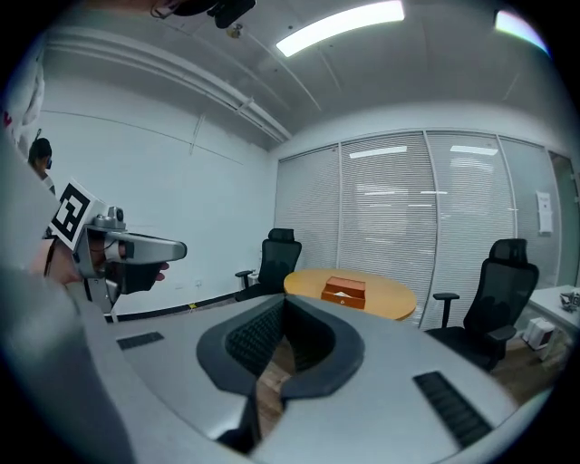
Can you tell me whether the spot at <209, 218> or the spot at <169, 251> is closer to the camera? -> spot at <169, 251>
What depth would a depth sensor at the camera report for the spot at <275, 204>? I need it in m. -> 2.32
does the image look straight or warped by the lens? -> warped, like a fisheye lens
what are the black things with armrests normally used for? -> they're chairs, used for sitting on, usually at a desk or table.
For my depth test, please say which of the container at <343, 290> and the spot at <279, 200> is the farther object. -> spot at <279, 200>
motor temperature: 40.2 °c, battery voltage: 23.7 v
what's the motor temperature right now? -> 40.2 °c
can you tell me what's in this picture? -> it's a wide fisheye view of an office room with a round wooden table, a reddish-brown box on it, black chairs, glass walls with blinds, and gripper hardware up close.
